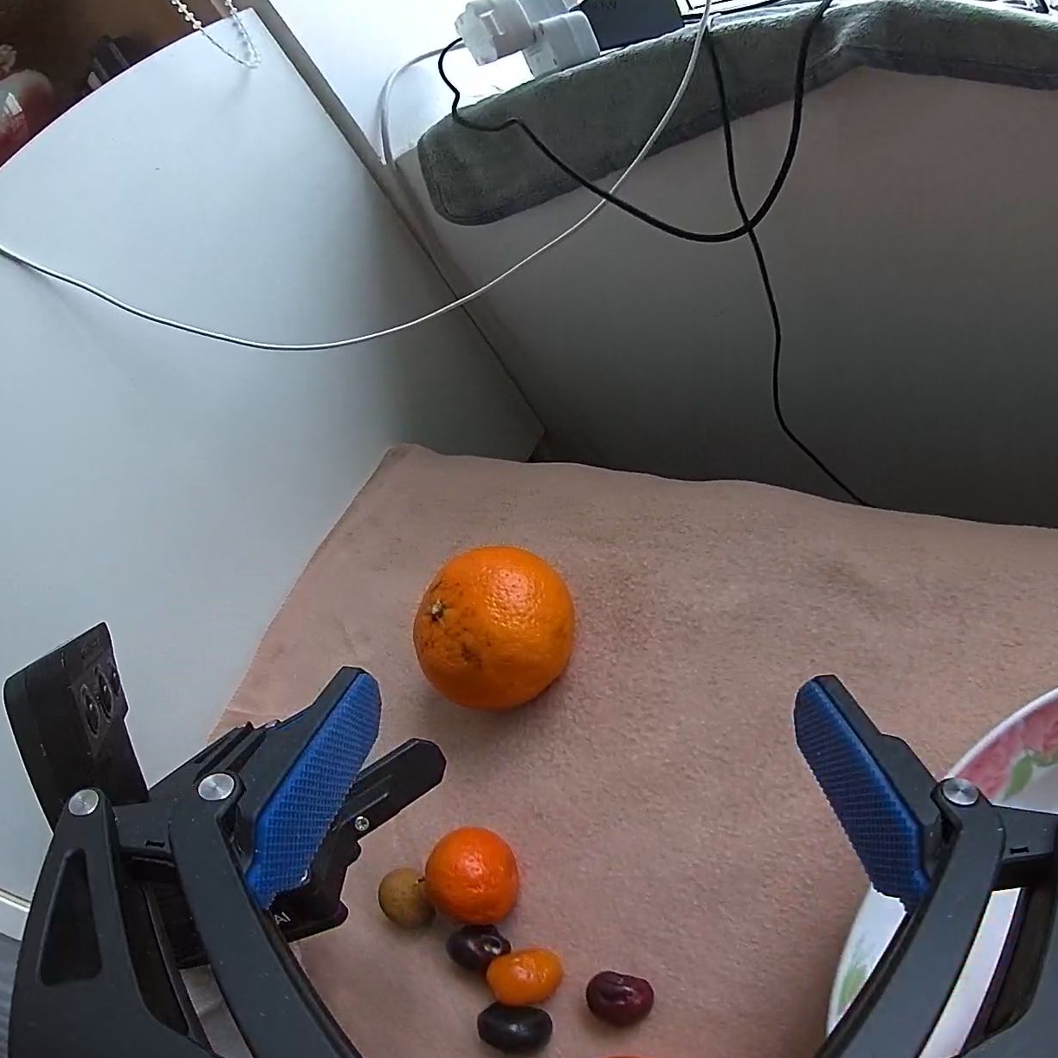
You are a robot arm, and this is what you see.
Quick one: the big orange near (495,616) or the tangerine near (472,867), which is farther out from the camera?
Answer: The big orange is farther.
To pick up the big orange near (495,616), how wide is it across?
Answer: Probably around 0.069m.
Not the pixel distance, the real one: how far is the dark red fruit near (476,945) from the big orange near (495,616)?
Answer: ~0.133m
